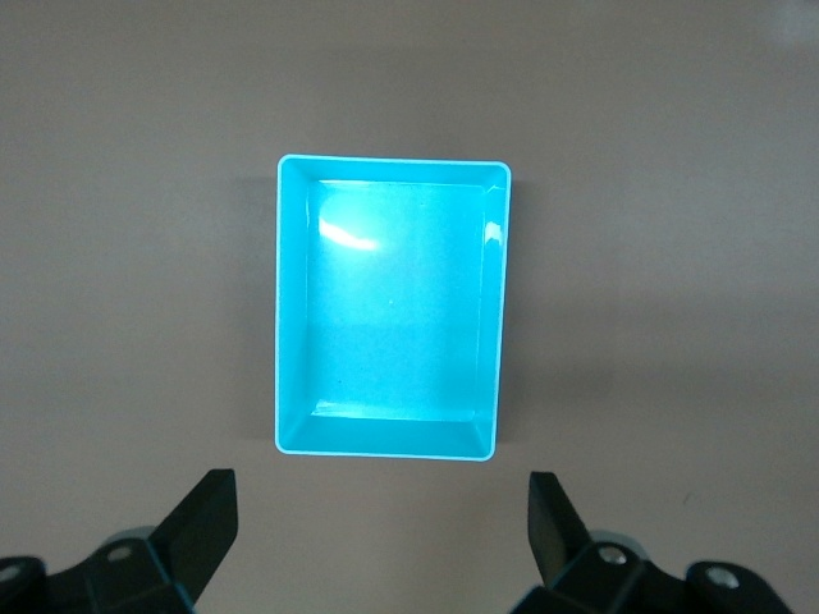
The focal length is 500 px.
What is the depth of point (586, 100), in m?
0.60
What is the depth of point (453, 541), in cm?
65.6
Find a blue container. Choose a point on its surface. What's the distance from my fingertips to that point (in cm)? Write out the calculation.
Where the fingertips would meet: at (382, 499), depth ~ 16.4 cm
Blue container: at (384, 307), depth ~ 62.5 cm
Forward = object depth - fingertip depth = 62.5 - 16.4 = 46.1 cm
Right of the fingertips ~ -2.6 cm
Down from the fingertips ~ -6.8 cm
Distance = sqrt(forward**2 + right**2 + down**2) = sqrt(46.1**2 + (-2.6)**2 + (-6.8)**2) = 46.7 cm
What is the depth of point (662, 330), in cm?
62.8
